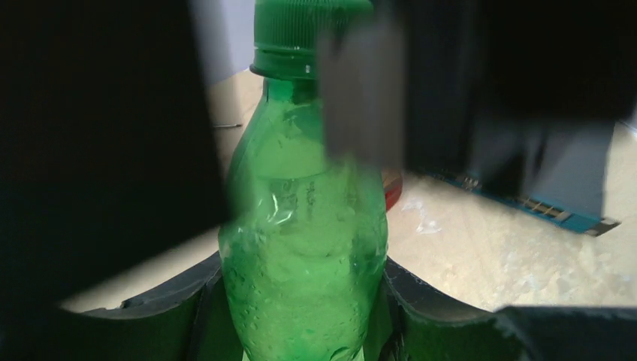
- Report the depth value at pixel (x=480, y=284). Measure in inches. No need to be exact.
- Somewhere near 16 in.
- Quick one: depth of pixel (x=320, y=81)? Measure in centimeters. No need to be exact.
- 8 cm from the camera.
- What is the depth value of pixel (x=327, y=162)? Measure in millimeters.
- Roughly 82 mm.
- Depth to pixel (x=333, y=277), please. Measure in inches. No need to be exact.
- Pixel (x=333, y=277) sits about 3 in away.
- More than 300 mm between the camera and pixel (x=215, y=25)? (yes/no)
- Yes
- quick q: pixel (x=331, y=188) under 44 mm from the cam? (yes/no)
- No
